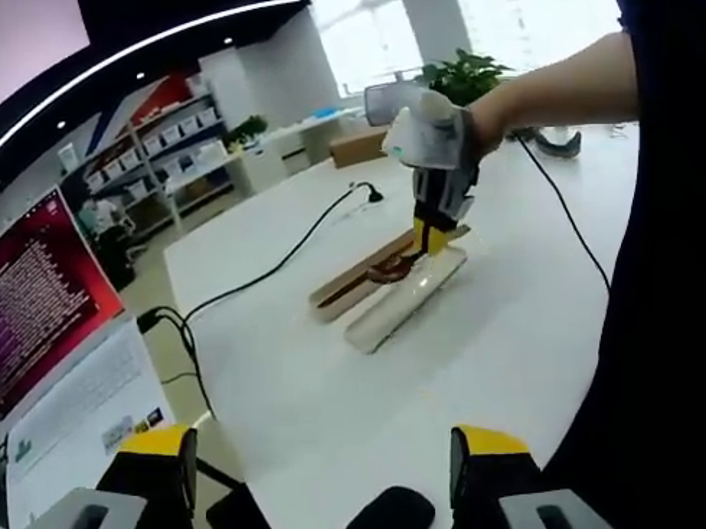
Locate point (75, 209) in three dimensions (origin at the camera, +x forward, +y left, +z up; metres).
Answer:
(2.500, 3.317, 0.770)

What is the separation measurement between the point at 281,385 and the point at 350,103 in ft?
14.106

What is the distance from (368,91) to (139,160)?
3.894 meters

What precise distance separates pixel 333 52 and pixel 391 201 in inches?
157.58

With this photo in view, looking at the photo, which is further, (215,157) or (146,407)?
(215,157)

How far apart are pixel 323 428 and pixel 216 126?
540.8 cm

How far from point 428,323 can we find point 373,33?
149.81 inches

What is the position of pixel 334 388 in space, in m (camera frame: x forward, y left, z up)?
(0.339, 0.020, -0.146)

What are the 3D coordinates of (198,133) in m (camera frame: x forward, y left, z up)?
(4.367, 2.570, 2.296)

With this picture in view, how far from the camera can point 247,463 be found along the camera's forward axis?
272 millimetres

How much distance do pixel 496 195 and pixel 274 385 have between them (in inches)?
23.59

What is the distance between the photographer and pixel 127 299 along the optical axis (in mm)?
2726

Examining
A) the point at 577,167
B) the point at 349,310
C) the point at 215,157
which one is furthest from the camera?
the point at 215,157

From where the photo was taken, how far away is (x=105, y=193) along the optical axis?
384.1cm

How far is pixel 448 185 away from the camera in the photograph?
0.305 metres

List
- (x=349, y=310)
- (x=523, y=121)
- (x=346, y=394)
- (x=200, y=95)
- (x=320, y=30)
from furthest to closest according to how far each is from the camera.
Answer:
(x=200, y=95) → (x=320, y=30) → (x=349, y=310) → (x=346, y=394) → (x=523, y=121)

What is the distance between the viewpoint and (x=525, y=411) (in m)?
0.248

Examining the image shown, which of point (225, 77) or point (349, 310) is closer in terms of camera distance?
point (349, 310)

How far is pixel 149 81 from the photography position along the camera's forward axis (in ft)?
12.166

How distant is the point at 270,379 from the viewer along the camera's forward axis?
37.4cm

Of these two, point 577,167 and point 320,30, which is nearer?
point 577,167

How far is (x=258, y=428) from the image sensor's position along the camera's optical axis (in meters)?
0.311

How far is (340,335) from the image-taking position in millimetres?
412
